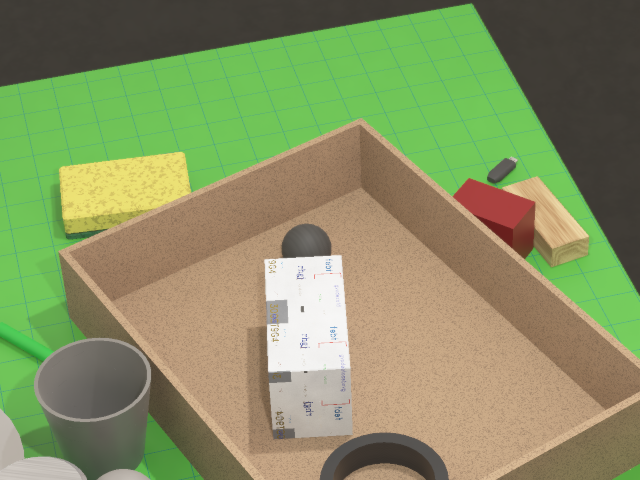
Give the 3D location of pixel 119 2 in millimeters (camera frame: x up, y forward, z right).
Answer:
(450, 3492, -380)

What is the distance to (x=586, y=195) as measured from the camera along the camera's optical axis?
3018mm

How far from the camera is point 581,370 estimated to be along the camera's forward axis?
1452mm

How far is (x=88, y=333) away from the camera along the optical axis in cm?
152.0

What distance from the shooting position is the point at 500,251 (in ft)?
4.88

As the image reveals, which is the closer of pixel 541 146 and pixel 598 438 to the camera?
pixel 598 438

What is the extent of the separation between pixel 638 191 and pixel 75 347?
5.802 feet

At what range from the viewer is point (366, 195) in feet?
5.42

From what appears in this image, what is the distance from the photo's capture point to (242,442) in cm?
143.2

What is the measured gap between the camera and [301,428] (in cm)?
142.6

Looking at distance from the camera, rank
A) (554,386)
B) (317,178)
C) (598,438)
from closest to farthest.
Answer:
(598,438)
(554,386)
(317,178)

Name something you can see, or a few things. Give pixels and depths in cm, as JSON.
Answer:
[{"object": "plug", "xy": [502, 170], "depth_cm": 166.2}, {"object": "block", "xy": [552, 224], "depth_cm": 158.1}]

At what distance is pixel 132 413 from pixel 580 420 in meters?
0.35

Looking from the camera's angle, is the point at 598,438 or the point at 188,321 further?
the point at 188,321

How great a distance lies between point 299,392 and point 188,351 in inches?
5.75

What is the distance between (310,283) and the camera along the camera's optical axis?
4.777ft

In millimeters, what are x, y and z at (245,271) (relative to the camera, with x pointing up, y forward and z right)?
(-27, 1581, -64)

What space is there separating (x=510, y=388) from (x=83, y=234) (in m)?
0.41
